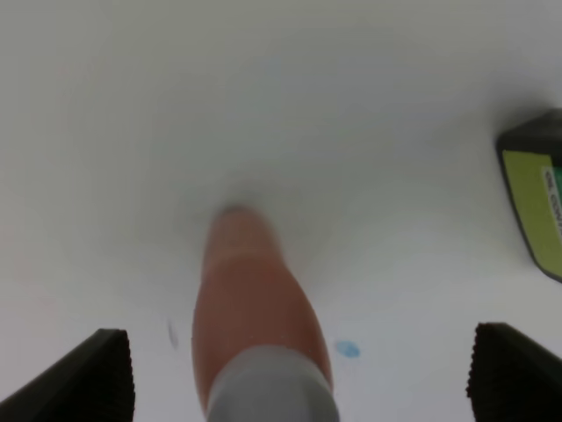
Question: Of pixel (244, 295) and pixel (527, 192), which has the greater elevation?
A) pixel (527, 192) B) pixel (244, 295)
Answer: B) pixel (244, 295)

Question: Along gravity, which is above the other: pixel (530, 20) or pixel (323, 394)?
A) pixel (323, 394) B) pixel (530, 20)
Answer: A) pixel (323, 394)

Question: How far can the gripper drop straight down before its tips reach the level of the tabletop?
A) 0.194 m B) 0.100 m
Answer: B) 0.100 m

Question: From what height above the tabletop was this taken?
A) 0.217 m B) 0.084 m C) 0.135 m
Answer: A) 0.217 m

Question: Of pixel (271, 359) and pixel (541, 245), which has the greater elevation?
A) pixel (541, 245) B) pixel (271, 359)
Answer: B) pixel (271, 359)

